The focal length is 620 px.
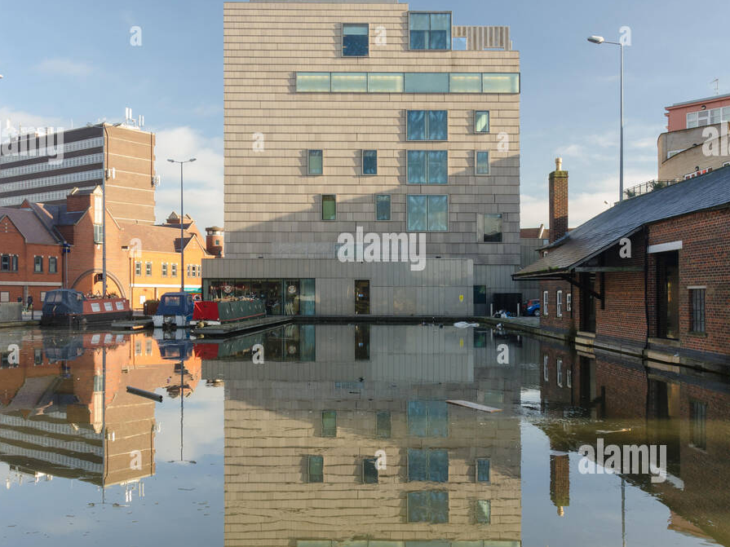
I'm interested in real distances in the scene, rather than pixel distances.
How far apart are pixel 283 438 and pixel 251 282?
42.7 meters

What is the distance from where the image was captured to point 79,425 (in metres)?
10.4

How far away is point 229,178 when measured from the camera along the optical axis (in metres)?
50.9

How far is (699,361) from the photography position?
1763 centimetres

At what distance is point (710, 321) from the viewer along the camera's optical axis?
17645 mm

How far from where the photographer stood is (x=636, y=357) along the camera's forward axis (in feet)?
69.8

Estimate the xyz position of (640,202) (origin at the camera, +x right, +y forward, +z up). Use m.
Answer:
(12.96, 28.87, 3.34)

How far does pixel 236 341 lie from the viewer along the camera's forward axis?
2977cm

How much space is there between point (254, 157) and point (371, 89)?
11099mm

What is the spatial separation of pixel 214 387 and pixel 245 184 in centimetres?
3817

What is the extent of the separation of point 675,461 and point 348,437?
4.55m

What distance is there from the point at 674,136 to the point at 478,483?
66.4 metres

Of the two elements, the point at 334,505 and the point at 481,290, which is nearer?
the point at 334,505

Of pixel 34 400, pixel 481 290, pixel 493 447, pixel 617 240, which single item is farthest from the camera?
pixel 481 290

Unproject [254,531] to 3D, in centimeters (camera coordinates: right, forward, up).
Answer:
(-103, 575, -241)

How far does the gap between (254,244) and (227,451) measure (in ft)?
141

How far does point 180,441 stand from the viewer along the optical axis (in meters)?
9.37

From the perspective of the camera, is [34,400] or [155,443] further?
[34,400]

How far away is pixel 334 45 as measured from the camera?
168ft

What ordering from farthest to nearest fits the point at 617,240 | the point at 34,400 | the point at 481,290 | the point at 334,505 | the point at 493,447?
the point at 481,290 → the point at 617,240 → the point at 34,400 → the point at 493,447 → the point at 334,505

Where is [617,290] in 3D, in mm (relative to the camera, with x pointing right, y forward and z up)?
(10090, 24444, -682)

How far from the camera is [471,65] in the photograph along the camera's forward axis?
50.9 meters
